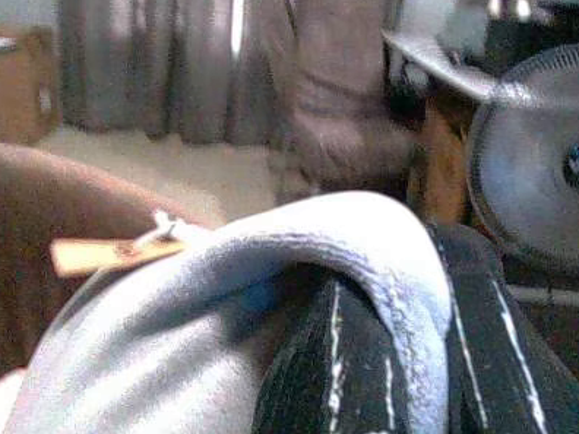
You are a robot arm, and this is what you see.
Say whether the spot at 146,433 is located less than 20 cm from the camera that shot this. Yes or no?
Yes
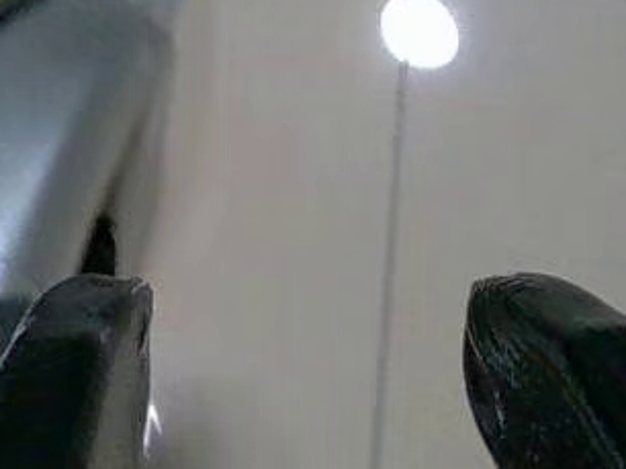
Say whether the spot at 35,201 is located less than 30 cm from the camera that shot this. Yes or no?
Yes
